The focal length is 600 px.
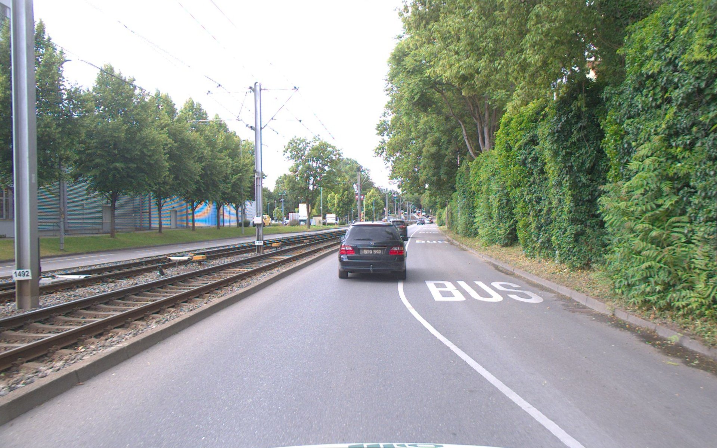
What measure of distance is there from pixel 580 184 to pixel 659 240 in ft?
21.5

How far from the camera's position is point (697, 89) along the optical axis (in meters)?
7.68

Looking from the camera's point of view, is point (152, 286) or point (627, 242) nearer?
point (627, 242)

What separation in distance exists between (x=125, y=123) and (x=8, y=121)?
1206cm

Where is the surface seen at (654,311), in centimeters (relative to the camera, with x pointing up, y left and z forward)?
(-128, -426, 885)

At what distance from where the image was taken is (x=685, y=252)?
830 cm

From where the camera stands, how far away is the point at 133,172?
149 ft

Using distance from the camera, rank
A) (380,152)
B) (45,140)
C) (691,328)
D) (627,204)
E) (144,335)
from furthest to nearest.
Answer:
(380,152) → (45,140) → (627,204) → (691,328) → (144,335)

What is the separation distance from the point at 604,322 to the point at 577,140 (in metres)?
6.92

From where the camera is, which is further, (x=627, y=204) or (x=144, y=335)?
(x=627, y=204)

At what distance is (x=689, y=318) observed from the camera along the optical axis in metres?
7.92

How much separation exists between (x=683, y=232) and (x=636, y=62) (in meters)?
2.65

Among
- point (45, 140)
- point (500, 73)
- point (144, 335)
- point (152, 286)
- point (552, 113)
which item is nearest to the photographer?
point (144, 335)

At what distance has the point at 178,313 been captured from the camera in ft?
30.3

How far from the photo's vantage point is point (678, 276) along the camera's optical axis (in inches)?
330

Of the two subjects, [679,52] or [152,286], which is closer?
[679,52]

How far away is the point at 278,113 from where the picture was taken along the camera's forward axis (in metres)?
27.6

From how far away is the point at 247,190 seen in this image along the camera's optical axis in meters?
75.0

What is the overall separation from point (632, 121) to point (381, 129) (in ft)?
193

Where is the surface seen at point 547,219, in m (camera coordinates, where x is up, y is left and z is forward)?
(0.02, -5.52, 18.19)

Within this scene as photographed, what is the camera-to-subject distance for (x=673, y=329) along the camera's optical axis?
799 cm

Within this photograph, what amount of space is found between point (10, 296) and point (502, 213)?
20.4 metres

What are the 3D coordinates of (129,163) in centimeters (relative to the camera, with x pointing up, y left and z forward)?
(411, 1775, 4562)
